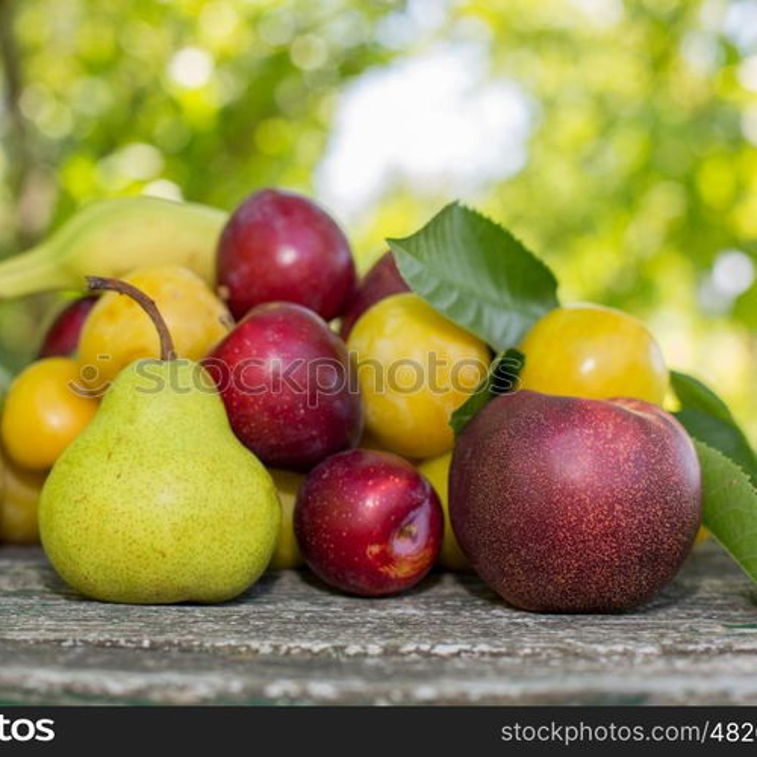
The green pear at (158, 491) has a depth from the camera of 46.1 cm.
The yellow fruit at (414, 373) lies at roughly 51.5 cm from the camera.
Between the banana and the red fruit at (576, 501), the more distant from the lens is the banana.
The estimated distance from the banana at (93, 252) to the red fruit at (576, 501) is 22.4 cm.
